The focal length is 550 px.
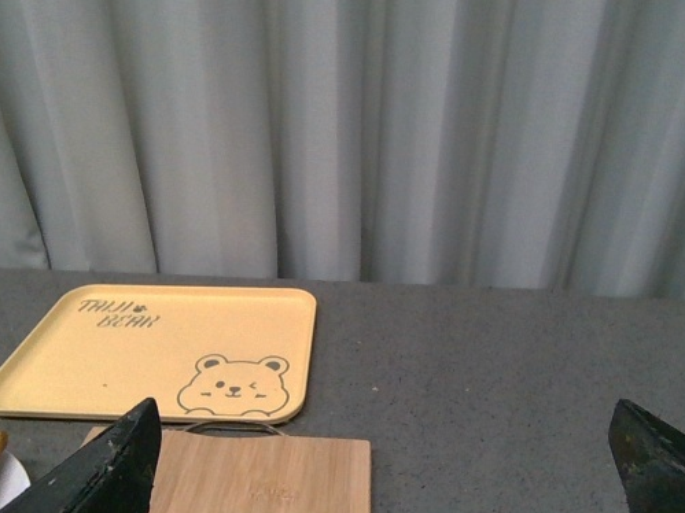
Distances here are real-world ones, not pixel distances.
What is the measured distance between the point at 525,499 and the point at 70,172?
59.2 centimetres

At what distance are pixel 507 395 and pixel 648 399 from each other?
135 millimetres

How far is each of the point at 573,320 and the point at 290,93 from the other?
1.386ft

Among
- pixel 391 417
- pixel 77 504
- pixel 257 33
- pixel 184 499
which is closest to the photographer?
pixel 77 504

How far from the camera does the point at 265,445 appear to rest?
437 mm

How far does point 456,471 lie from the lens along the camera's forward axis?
436mm

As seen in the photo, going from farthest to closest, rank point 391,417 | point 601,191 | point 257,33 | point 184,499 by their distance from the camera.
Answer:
1. point 601,191
2. point 257,33
3. point 391,417
4. point 184,499

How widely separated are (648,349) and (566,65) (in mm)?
318

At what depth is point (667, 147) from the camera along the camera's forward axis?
62.3 cm

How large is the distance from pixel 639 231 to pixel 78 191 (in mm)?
681

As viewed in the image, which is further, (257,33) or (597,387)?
(257,33)

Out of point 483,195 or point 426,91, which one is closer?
point 426,91

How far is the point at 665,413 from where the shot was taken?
50.2 cm

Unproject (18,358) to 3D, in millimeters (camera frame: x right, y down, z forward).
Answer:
(-337, 106, 552)

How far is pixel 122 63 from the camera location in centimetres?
62.1

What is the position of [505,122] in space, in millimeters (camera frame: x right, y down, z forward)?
(193, -158, 662)

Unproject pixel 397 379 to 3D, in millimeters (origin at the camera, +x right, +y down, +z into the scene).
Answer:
(55, 123, 540)

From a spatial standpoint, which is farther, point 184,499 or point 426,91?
point 426,91

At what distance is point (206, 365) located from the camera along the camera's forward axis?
1.816ft

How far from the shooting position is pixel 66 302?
2.143ft

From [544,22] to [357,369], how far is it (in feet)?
1.359

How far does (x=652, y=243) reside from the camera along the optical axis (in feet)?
2.229

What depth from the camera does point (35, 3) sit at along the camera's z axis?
553mm
